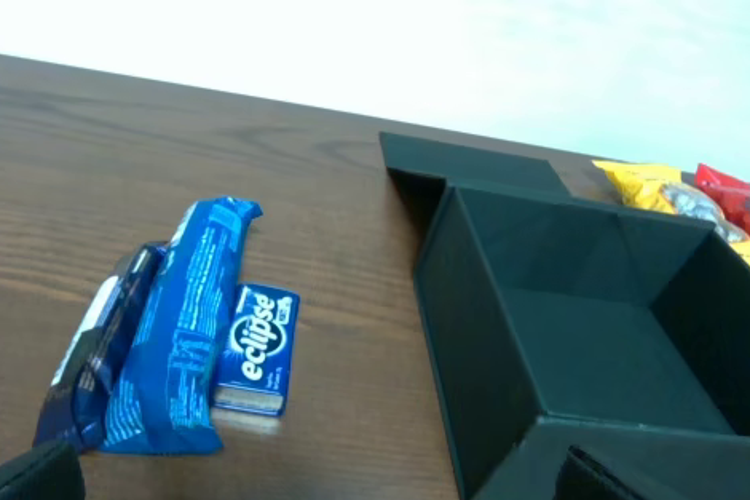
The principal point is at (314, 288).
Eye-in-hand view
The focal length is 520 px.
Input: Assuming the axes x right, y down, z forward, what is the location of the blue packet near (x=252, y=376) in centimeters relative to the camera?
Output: (-3.2, 4.6, 26.8)
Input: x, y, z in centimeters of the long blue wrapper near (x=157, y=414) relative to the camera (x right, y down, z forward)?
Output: (-7.1, 5.7, 23.3)
